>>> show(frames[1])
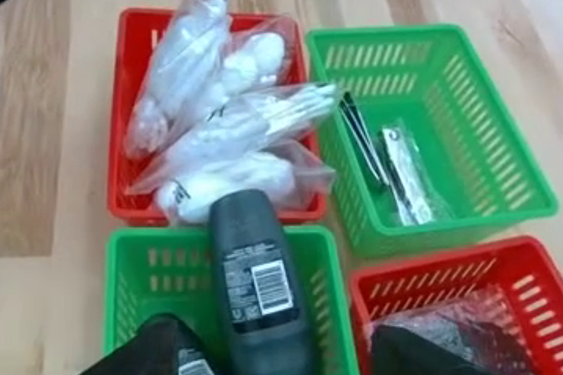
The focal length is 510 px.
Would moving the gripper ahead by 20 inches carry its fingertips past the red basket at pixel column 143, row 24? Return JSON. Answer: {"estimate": true}
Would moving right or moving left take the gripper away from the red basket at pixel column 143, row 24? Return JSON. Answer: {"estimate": "right"}
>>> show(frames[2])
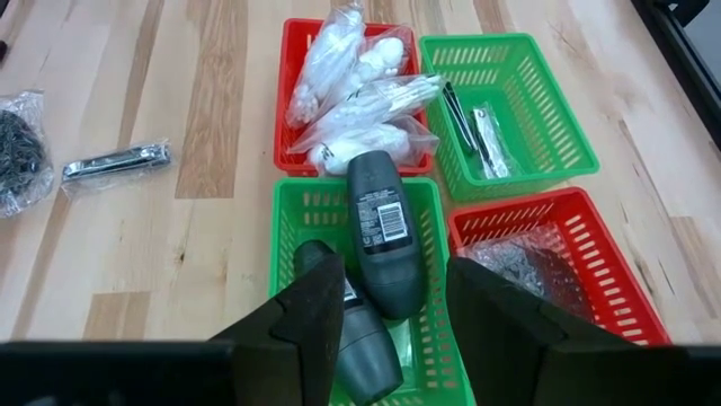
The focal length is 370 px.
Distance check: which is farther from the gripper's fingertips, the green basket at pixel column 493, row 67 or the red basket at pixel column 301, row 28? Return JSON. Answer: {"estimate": "green basket"}
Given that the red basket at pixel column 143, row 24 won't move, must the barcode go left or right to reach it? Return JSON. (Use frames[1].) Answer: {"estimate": "left"}
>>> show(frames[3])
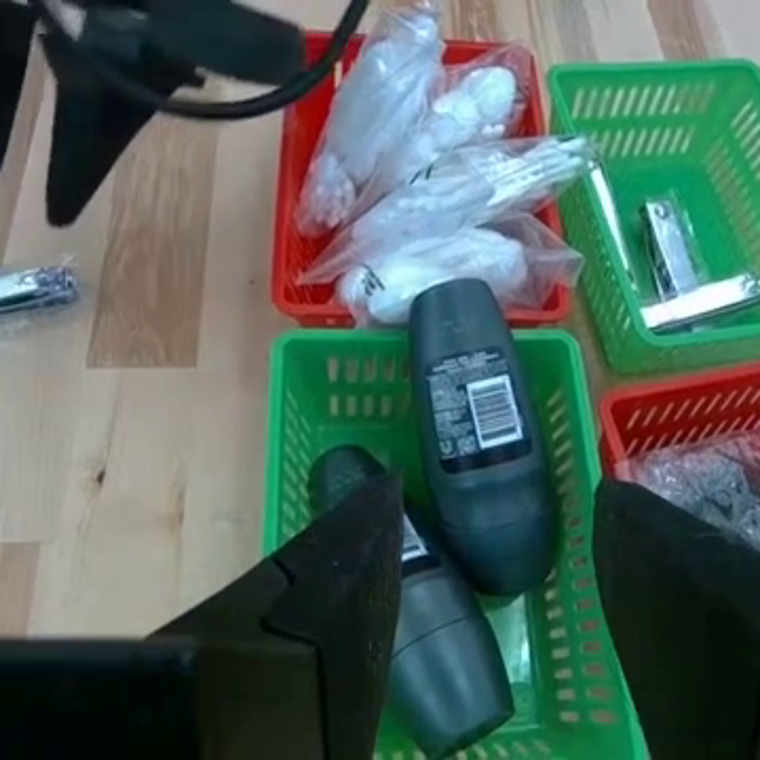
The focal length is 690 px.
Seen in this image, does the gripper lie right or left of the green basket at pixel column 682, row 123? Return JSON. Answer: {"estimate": "left"}
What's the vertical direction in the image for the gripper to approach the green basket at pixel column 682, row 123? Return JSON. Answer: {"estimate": "up"}
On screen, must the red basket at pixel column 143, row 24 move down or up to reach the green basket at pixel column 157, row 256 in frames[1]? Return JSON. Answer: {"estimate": "down"}
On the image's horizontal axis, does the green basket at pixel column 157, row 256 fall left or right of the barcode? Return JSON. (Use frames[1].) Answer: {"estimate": "left"}
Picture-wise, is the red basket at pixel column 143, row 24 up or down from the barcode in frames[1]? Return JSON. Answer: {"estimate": "up"}
